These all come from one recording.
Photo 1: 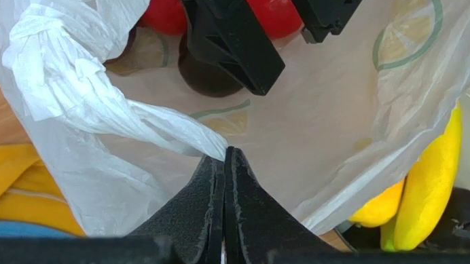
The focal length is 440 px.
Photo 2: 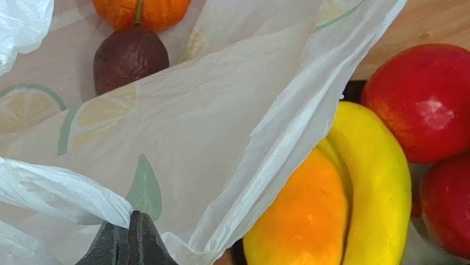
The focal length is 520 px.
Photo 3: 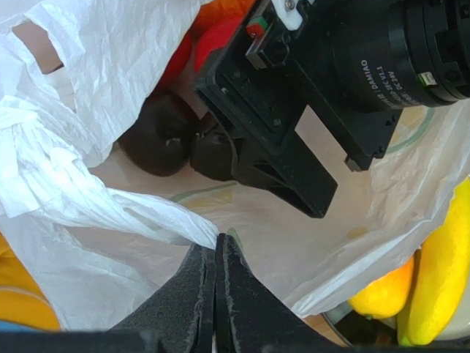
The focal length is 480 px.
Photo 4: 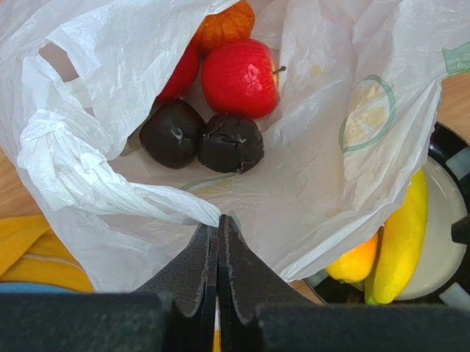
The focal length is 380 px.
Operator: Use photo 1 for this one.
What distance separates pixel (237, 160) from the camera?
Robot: Approximately 0.134 metres.
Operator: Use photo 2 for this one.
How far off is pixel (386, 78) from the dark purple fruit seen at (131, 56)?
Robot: Close to 0.173 metres.
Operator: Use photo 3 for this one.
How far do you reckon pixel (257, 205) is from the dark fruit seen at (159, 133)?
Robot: Roughly 0.089 metres.
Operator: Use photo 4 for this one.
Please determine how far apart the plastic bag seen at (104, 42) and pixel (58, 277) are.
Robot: Straight line: 0.263 metres.
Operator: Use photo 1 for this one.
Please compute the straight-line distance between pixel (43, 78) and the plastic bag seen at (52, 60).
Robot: My estimate is 0.006 metres.
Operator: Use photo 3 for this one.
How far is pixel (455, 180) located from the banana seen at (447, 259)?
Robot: ~0.083 metres
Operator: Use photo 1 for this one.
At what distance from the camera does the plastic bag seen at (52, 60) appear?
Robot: I'd say 0.120 metres.
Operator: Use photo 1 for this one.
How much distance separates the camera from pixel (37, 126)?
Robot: It's roughly 0.128 metres from the lens.
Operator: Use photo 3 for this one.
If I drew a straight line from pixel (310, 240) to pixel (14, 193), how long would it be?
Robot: Best guess: 0.185 metres.
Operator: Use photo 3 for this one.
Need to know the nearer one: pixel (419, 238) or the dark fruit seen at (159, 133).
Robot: Pixel (419, 238) is nearer.
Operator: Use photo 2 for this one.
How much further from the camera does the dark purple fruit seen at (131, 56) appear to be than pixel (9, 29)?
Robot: by 0.224 metres
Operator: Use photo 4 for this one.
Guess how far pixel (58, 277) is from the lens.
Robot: 0.347 metres or so.
